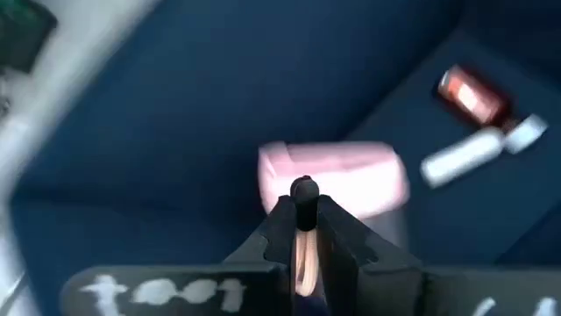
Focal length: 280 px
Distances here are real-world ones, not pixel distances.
The direct distance between the spot at (500, 205) and the spot at (391, 84) works out to 16.9 cm.
In camera coordinates, the spot at (90, 296) has a depth of 3.5 cm.
The front-to-back separation from the spot at (369, 243) back to the spot at (391, 84) is 26.0 cm.
From the lens, the spot at (533, 132) is about 27.1 cm away.
The distance between the camera and the spot at (471, 216) comes out to 28.8 cm.
Of the spot at (259, 102) and the spot at (500, 205), the one in front from the camera's view is the spot at (259, 102).
The 3D distance between the spot at (369, 243) and the spot at (471, 216) comes to 28.2 cm.
